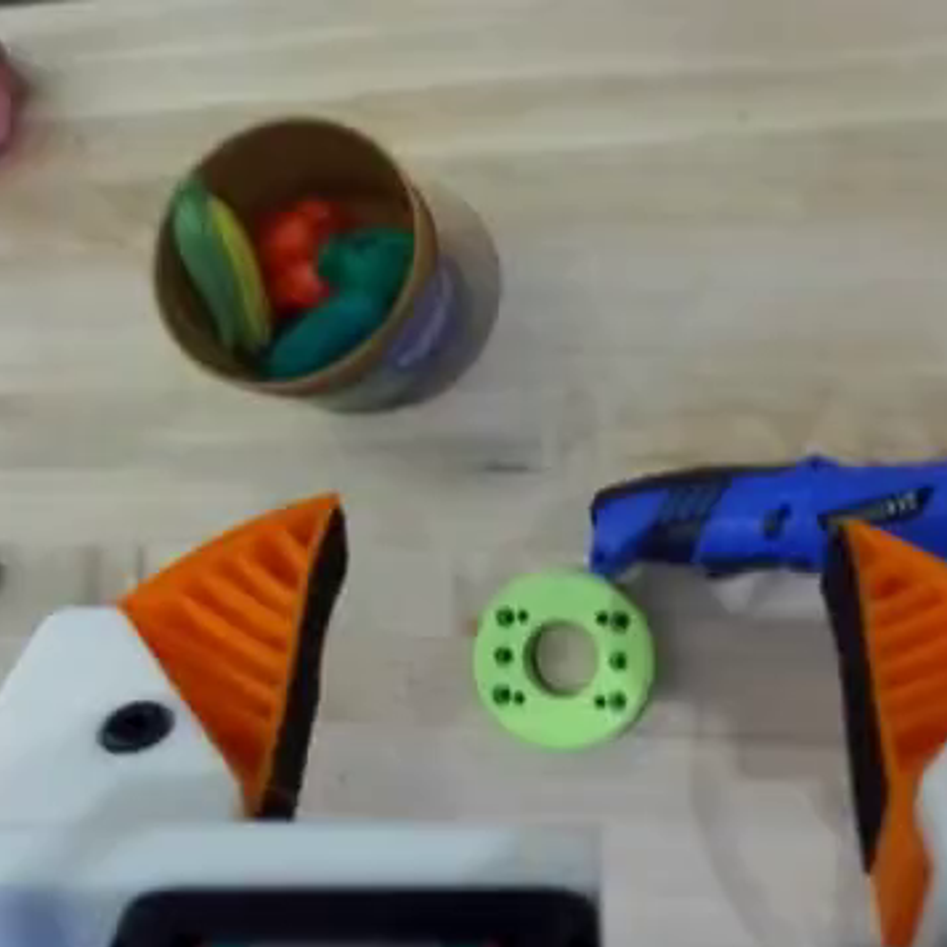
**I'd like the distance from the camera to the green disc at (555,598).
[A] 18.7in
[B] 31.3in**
[A] 18.7in

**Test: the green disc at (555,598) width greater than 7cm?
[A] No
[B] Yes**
[B] Yes

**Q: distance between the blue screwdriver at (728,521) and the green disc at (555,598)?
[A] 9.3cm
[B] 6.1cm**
[A] 9.3cm

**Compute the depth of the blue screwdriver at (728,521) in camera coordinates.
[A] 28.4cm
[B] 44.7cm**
[B] 44.7cm

